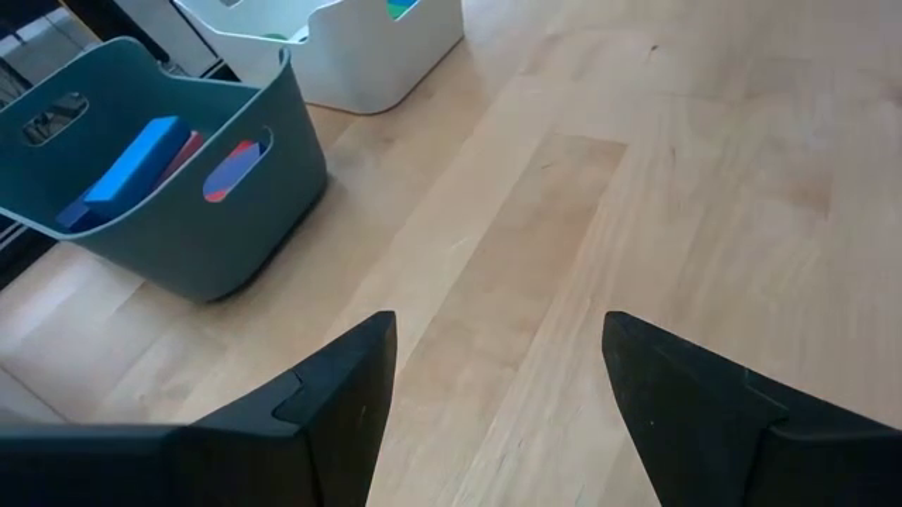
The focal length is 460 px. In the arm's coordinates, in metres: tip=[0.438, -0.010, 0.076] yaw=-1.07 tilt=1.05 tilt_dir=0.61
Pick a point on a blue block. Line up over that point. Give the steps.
Blue block: pixel (123, 185)
Spot straight below the gripper: (523, 444)
Gap right in the picture ~ -0.216 m
Gap up in the picture ~ 0.145 m
Picture right, in the arm's axes = (cos(yaw), sin(yaw)) = (cos(-1.07), sin(-1.07)) = (0.480, -0.877)
Picture up, in the arm's axes = (-sin(yaw), cos(yaw)) = (0.877, 0.480)
Move = gap right * picture right + gap up * picture up = -0.216 * (0.480, -0.877) + 0.145 * (0.877, 0.480) = (0.023, 0.259) m
New position = tip + move = (0.438, -0.010) + (0.023, 0.259) = (0.461, 0.249) m
Length of the move = sqrt(0.023**2 + 0.259**2) = 0.260 m
Lined up to begin with (within 0.02 m)? 0.260 >= 0.02, so no
